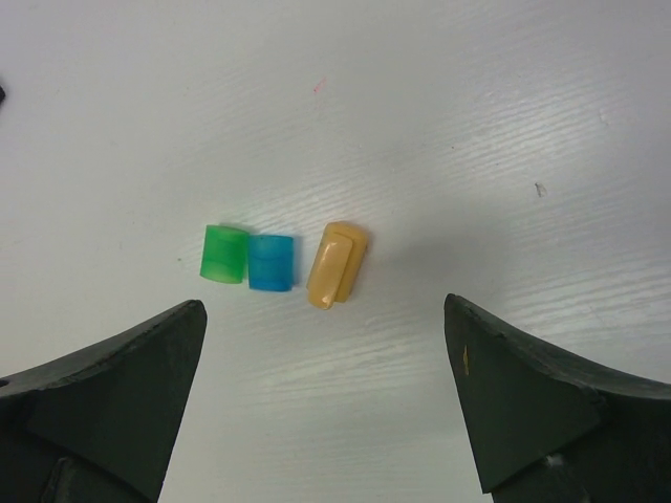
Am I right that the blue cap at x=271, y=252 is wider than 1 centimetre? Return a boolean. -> True
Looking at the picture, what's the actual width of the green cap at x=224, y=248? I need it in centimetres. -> 2.5
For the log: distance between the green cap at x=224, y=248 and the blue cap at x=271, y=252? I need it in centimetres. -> 2.9
